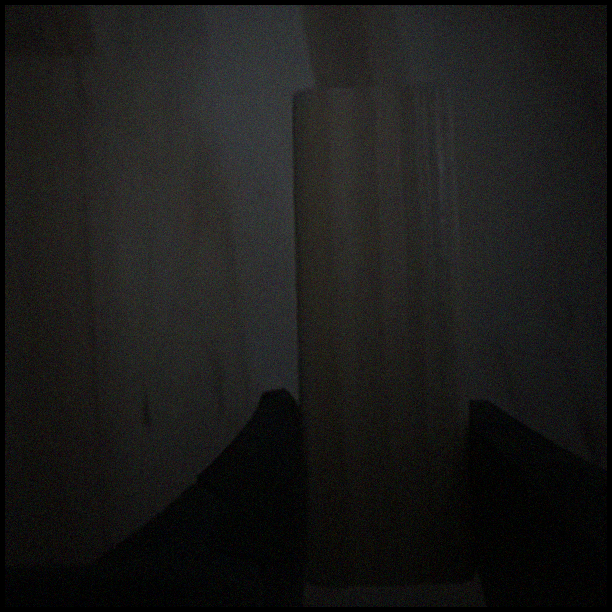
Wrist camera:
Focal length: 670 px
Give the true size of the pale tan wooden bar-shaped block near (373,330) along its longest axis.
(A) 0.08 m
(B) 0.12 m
(A) 0.08 m

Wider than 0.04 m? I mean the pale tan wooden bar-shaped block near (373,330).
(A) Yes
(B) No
(B) No

